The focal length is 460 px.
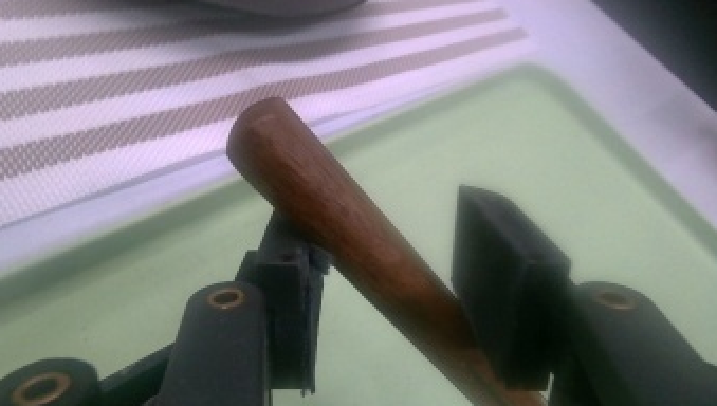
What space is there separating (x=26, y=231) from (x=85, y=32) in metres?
0.089

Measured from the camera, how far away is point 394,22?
288 millimetres

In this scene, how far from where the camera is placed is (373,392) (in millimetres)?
143

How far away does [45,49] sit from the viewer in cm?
16.1

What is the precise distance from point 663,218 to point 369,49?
8.41 inches

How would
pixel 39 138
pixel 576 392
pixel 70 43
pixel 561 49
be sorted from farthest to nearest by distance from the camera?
pixel 561 49
pixel 70 43
pixel 39 138
pixel 576 392

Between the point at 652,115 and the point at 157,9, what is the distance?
1.317 feet

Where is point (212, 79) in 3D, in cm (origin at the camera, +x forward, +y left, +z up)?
(19.0, 6.1, 5.2)

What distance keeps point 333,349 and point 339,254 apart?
0.070m

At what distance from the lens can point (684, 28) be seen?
50.6cm

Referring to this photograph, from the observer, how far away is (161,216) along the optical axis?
0.447 ft

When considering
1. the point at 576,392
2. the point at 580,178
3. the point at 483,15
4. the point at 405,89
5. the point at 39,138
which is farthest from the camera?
the point at 483,15

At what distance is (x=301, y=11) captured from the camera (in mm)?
213

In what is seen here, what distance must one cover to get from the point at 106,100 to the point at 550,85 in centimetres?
27.4

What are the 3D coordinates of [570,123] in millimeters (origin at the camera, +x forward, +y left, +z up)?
(311, -140, 52)

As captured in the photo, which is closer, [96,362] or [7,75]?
[96,362]

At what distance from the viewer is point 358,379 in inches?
5.63

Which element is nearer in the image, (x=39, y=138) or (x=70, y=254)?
(x=70, y=254)

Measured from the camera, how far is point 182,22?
20.2cm

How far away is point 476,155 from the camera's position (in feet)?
0.793

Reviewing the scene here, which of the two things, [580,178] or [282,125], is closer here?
[282,125]

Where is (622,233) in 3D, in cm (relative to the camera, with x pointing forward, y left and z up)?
(26.5, -15.0, -1.8)

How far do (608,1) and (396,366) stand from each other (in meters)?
0.534
